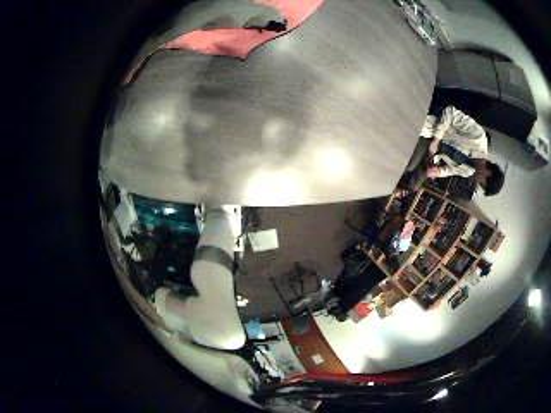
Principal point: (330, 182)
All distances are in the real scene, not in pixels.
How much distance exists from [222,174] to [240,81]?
0.559 ft

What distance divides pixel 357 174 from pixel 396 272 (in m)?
2.051

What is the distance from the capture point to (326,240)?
162.3cm

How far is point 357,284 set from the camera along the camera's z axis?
5.940ft

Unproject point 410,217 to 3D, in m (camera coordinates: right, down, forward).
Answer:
(1.161, 0.520, 1.652)

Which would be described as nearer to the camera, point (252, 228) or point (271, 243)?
point (252, 228)

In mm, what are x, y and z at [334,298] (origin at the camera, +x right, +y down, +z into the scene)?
(78, 2120, 1831)

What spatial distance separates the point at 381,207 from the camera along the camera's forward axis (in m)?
1.957

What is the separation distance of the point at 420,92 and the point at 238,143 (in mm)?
594

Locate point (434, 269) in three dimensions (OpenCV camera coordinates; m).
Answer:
(1.340, 1.126, 1.148)

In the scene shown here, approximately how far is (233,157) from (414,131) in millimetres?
555

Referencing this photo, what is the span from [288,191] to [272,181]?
0.043 meters

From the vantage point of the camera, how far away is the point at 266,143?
0.718 feet

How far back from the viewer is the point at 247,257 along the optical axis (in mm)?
1147

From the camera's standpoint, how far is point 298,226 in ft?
4.333

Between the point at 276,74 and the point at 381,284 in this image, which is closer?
the point at 276,74

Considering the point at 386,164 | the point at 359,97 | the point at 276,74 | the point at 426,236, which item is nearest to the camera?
the point at 276,74

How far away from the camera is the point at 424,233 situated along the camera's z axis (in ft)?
5.115

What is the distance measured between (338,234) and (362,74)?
175.1 cm

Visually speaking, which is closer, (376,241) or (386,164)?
(386,164)

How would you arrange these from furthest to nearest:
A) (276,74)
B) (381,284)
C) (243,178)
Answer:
1. (381,284)
2. (243,178)
3. (276,74)

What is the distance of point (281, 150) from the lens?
23.8 centimetres

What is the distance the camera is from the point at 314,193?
1.026 feet
